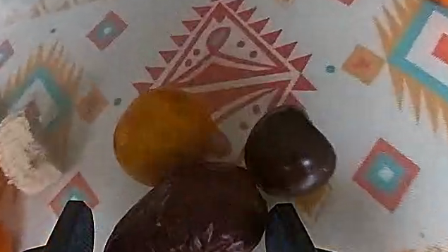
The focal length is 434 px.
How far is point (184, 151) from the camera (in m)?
0.129
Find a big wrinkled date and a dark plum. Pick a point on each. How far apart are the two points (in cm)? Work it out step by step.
Big wrinkled date: pixel (184, 241), depth ≈ 10.7 cm
Dark plum: pixel (290, 151), depth ≈ 11.9 cm
Gap across the image ≈ 3.7 cm
Depth gap = 11.9 − 10.7 = 1.2 cm
Total distance = √(gap across the image² + depth gap²) = √(3.7² + 1.2²) = 3.9 cm
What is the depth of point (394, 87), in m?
0.140
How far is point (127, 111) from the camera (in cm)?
13.9
